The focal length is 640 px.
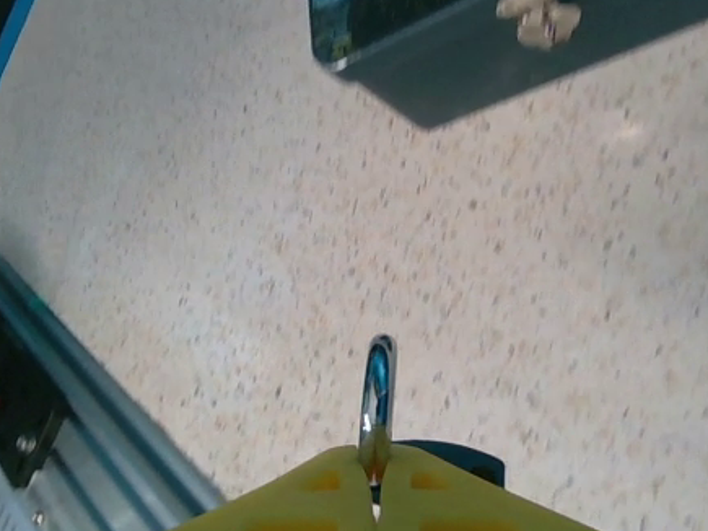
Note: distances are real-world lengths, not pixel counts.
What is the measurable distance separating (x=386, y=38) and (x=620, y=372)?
0.15 m

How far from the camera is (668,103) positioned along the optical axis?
24.0cm

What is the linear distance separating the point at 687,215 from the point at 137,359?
321 mm

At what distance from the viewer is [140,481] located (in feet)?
1.24

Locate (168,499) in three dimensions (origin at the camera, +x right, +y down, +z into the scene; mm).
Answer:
(-103, 130, 361)

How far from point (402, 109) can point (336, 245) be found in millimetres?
79

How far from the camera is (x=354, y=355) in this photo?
0.30m

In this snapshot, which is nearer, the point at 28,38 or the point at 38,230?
the point at 38,230

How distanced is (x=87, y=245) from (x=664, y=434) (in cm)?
40.0

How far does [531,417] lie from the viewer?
0.814 ft

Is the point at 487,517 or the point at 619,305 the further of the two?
the point at 619,305

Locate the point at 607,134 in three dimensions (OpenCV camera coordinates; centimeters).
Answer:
(10.2, -5.3, 25.2)

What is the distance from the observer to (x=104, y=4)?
536 mm

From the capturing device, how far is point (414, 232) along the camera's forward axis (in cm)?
29.9

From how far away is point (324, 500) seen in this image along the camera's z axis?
0.248 feet

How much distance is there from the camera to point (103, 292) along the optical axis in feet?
1.46

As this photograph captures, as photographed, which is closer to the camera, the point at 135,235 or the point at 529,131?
the point at 529,131

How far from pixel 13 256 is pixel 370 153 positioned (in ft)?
1.19

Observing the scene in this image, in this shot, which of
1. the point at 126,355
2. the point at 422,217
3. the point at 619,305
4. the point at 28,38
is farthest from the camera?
the point at 28,38

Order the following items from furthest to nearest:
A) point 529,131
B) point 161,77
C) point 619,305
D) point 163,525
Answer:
point 161,77 → point 163,525 → point 529,131 → point 619,305

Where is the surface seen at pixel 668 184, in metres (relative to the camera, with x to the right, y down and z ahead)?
(0.118, -0.030, 0.234)

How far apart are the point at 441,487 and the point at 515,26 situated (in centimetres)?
19.7

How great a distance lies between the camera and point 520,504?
0.07 metres
